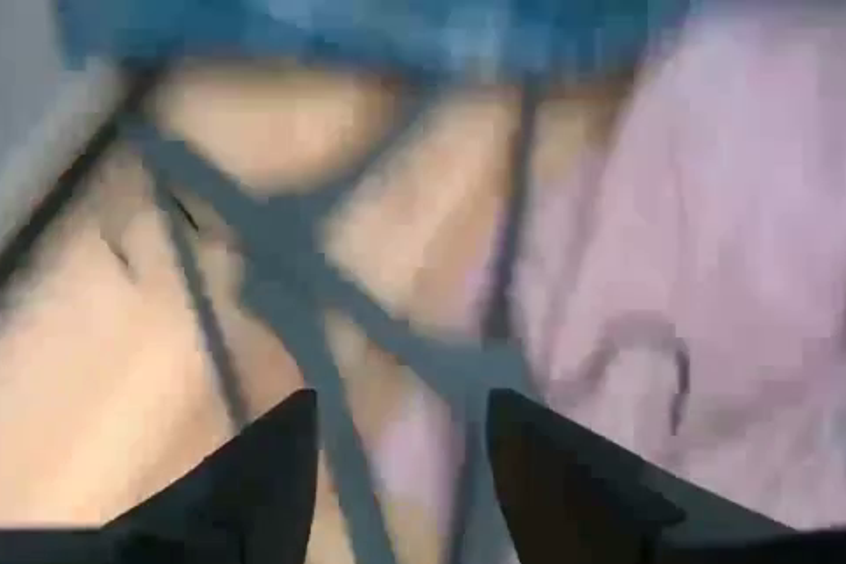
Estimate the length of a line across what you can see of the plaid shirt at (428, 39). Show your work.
Physical size ~ 33.2 cm
Edge pixels: (64, 39), (648, 39)
Apparent size = 648 - 64 = 584 px
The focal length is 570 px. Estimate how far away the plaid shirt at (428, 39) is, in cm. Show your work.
Depth = focal length * physical size / apparent size = 570 * 33.2 / 584 = 32.4 cm
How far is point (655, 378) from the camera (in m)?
0.287
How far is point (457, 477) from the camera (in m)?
0.298
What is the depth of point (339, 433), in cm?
30.9
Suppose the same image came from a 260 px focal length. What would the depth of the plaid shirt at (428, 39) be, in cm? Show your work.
Depth = focal length * physical size / apparent size = 260 * 33.2 / 584 = 14.8 cm
